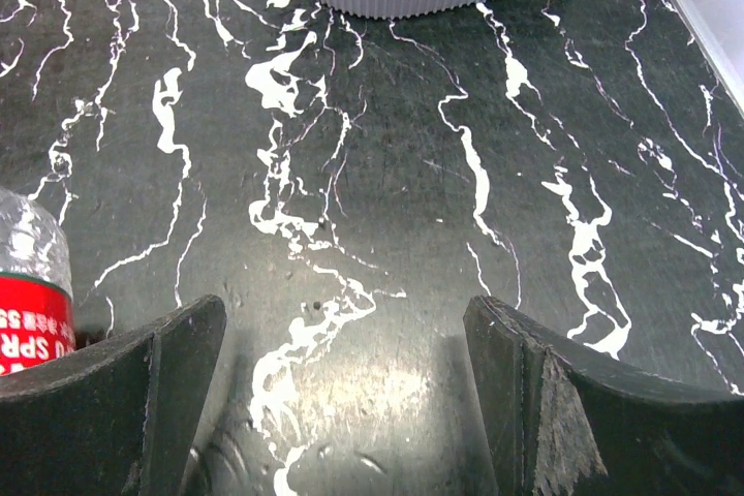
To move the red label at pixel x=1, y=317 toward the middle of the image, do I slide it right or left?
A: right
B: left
A
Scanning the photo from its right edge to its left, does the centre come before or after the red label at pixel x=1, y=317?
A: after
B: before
B
